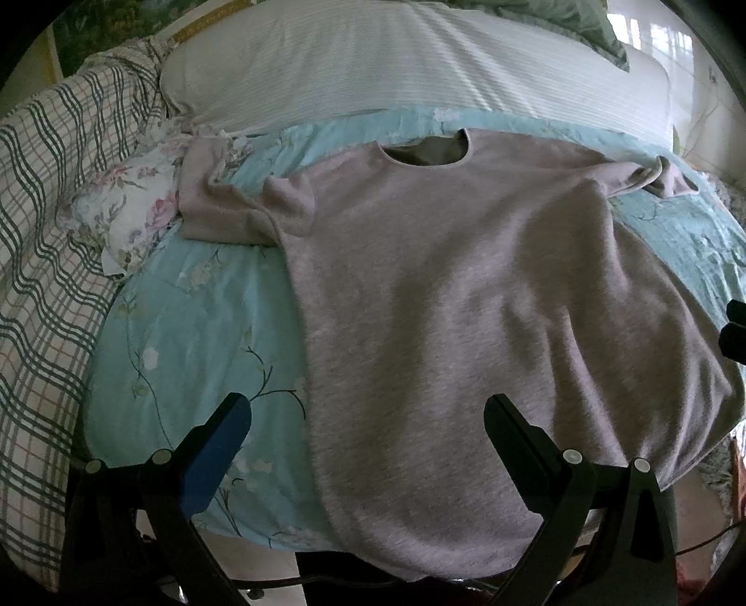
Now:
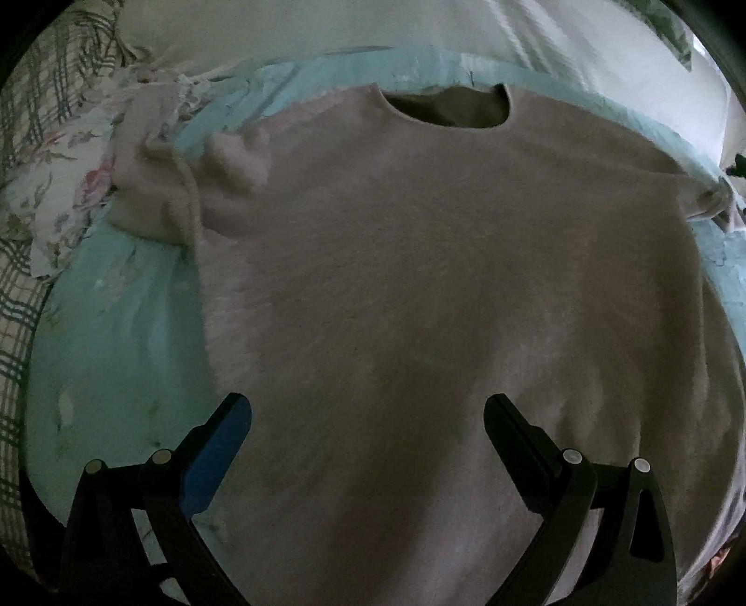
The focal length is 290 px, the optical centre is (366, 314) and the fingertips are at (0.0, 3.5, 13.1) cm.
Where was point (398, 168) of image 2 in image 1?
[395, 194]
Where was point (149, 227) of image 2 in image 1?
[232, 234]
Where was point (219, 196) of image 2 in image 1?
[282, 215]
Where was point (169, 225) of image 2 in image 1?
[252, 231]
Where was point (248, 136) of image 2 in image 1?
[294, 179]
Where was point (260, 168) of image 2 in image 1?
[308, 199]
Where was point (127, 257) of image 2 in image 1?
[210, 256]
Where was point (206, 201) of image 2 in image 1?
[276, 217]
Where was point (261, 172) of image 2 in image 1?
[309, 201]
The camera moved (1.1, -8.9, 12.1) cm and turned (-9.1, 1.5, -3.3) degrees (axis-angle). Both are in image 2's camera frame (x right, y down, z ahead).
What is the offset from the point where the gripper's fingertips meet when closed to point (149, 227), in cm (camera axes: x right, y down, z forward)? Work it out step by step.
Same point in image 1: (232, 234)
Lens distortion: too large to triangulate
Depth ≈ 20.2 cm
Right of the camera ≈ -20.0 cm
Down from the camera ≈ -8.0 cm
From the fingertips = (right, down, depth) - fingertips = (-20.0, -8.0, 20.2) - (0.0, 3.5, 13.1) = (-20.0, -11.5, 7.1) cm
Between the fingers? no
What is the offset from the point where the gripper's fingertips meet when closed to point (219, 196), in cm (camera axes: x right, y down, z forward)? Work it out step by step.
Same point in image 1: (282, 215)
Lens distortion: too large to triangulate
Depth ≈ 19.5 cm
Right of the camera ≈ -11.7 cm
Down from the camera ≈ -9.4 cm
From the fingertips = (right, down, depth) - fingertips = (-11.7, -9.4, 19.5) - (0.0, 3.5, 13.1) = (-11.7, -12.9, 6.4) cm
Between the fingers? no
